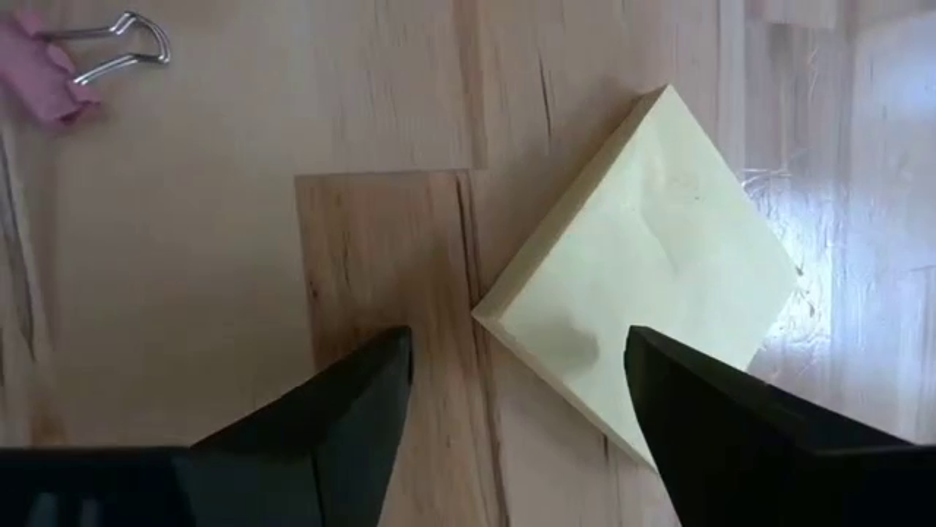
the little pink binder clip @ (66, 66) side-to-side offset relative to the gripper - 77 millimetres left
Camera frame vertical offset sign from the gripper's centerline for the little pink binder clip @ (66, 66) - Up
